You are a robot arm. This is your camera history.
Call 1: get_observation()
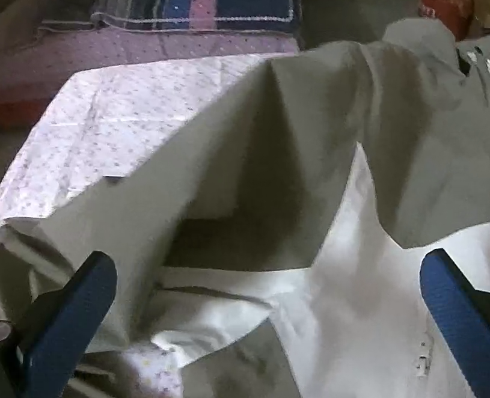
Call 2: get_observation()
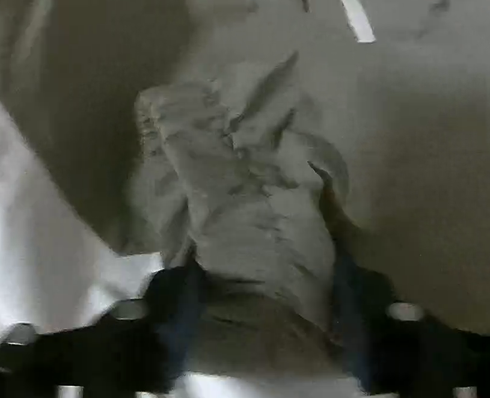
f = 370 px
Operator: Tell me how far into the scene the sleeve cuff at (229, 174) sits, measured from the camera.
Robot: approx. 5.1 in
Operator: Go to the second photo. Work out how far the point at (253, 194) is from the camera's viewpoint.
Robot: approx. 5.0 in
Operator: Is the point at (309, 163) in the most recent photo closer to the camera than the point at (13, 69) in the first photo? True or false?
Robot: true
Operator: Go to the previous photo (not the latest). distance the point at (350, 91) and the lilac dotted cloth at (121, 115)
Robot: approx. 9.6 in
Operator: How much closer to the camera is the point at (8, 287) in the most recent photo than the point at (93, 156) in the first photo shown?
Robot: 8.3 in
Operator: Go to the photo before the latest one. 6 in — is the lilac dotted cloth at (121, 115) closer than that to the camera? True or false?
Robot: false
